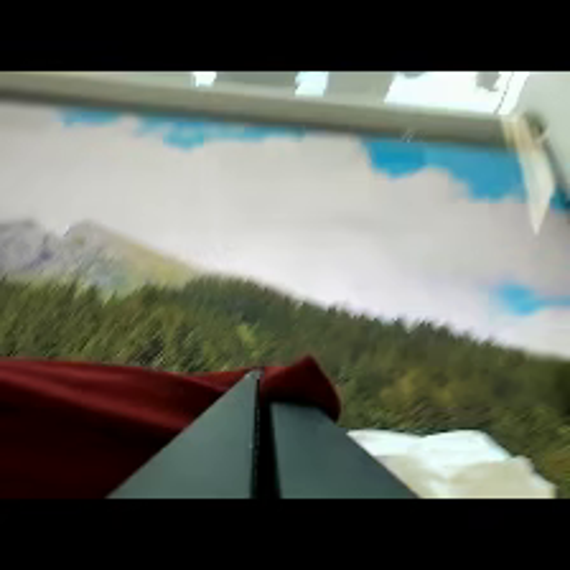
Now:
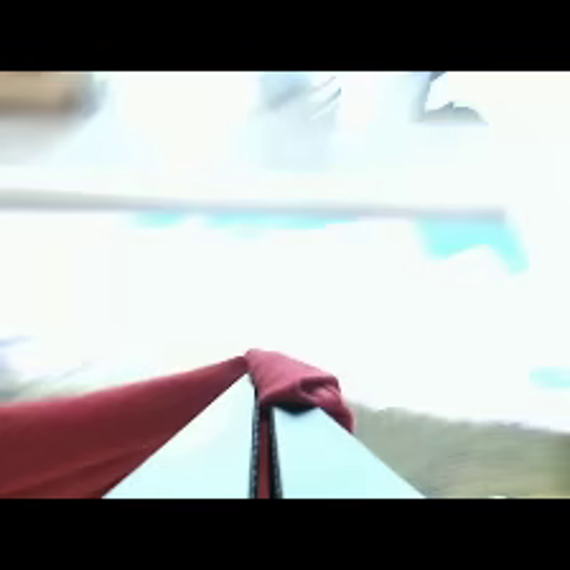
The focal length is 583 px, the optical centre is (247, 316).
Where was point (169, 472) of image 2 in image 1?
on the gripper
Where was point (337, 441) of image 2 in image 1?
on the gripper
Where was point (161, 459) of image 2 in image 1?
on the gripper
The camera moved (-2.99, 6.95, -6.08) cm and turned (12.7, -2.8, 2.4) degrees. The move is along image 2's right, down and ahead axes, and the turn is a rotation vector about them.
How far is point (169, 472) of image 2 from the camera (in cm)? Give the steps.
Match in image 1: it moves with the camera, so can't triangulate
Estimated depth ~ 10.6 cm
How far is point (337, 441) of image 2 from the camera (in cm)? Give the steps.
Match in image 1: it moves with the camera, so can't triangulate
Estimated depth ~ 12.0 cm
